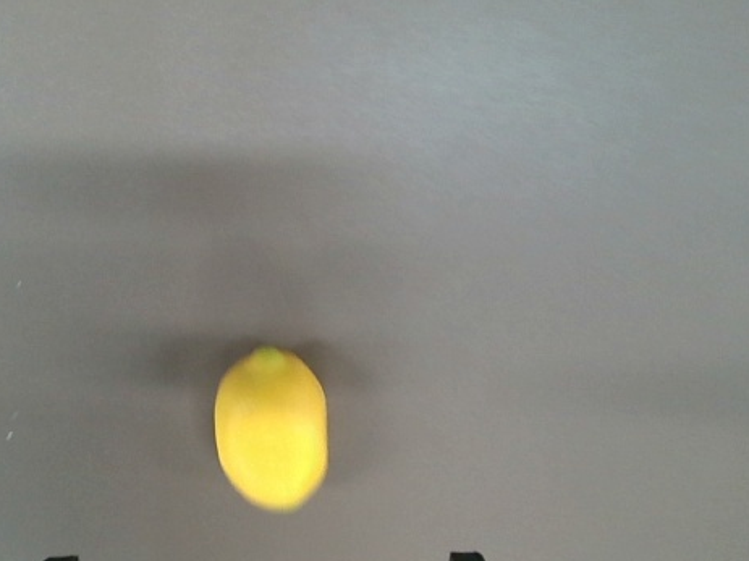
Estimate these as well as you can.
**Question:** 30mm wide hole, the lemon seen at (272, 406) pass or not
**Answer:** No

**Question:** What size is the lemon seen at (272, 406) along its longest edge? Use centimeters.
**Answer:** I'd say 8.9cm.

